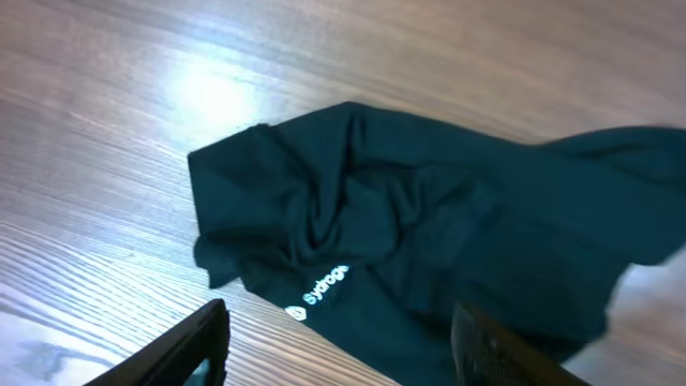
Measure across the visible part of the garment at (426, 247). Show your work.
Physical span ≈ 45.0 cm
Edges: (198, 230), (640, 264)
Apparent span = sqrt((640 - 198)^2 + (264 - 230)^2) = 443 px
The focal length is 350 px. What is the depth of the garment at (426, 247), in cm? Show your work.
Depth = focal length * physical span / apparent span = 350 * 45.0 / 443 = 35.6 cm
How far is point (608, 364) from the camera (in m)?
0.362
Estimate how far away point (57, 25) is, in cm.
34.3
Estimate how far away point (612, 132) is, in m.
0.342
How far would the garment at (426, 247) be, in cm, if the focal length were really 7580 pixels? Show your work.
Depth = focal length * physical span / apparent span = 7580 * 45.0 / 443 = 770.0 cm
